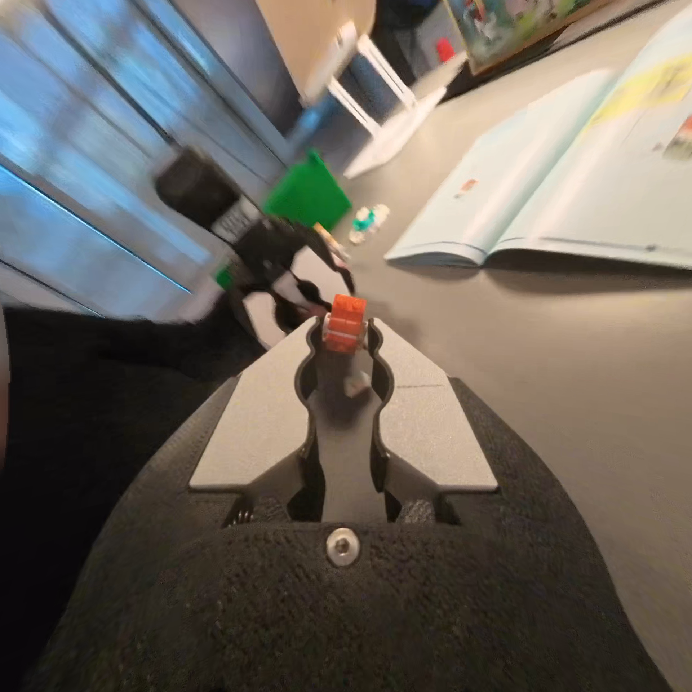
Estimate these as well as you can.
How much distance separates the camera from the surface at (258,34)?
3.9 feet
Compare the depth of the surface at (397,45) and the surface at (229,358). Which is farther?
the surface at (397,45)
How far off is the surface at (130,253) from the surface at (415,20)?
9.0 feet
